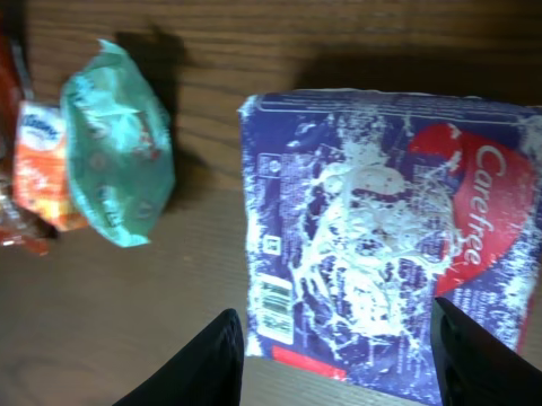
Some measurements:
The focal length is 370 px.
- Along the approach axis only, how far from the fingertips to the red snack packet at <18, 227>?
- 16.6 centimeters
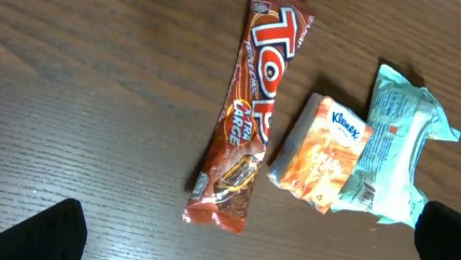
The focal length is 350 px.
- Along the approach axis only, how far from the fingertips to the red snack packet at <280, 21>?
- 15.5 centimeters
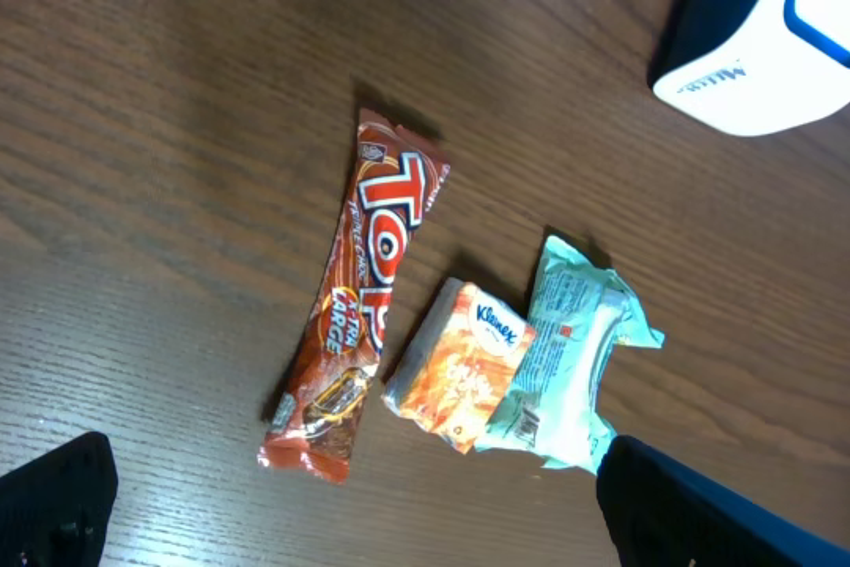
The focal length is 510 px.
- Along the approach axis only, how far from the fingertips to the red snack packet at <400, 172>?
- 15.4 centimeters
